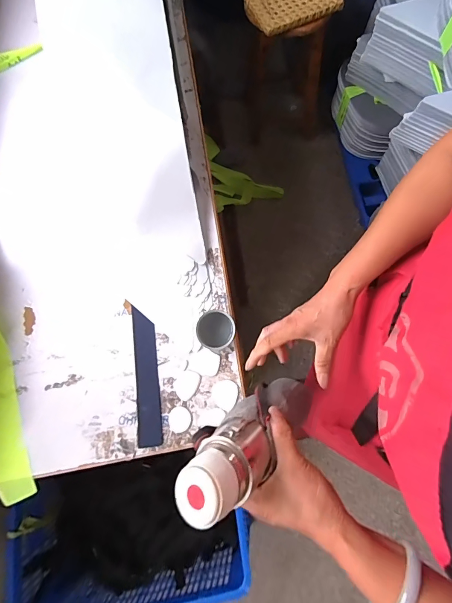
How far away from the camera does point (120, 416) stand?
0.626 m

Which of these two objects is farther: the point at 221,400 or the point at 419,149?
the point at 419,149

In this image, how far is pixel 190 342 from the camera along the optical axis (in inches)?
24.63

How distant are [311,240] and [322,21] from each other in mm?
805

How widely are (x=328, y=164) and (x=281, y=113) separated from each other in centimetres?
35.1

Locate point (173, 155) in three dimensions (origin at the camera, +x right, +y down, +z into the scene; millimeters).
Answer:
(-109, -322, 680)

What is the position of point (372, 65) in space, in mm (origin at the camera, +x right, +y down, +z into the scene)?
(456, -735, 883)

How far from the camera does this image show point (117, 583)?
3.873 feet

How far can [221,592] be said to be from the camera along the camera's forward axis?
3.291 ft

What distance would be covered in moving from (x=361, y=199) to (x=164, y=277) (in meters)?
0.946

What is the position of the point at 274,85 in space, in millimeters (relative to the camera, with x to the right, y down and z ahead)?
(225, -991, 1346)

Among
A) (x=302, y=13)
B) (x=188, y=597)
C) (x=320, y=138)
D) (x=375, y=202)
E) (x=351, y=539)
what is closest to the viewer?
(x=351, y=539)

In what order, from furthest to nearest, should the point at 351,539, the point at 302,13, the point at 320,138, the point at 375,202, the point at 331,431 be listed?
the point at 320,138 → the point at 375,202 → the point at 302,13 → the point at 331,431 → the point at 351,539

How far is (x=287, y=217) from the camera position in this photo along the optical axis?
139.9 cm

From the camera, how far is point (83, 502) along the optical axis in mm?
1101

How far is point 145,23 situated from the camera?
0.591 meters

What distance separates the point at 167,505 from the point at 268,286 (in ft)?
2.543

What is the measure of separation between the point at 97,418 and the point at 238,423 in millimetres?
328

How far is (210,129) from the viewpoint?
133.3cm

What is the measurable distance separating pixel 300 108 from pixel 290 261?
0.739 m

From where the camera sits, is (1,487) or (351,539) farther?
(1,487)

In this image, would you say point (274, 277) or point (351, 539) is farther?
point (274, 277)

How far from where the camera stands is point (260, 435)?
1.333ft
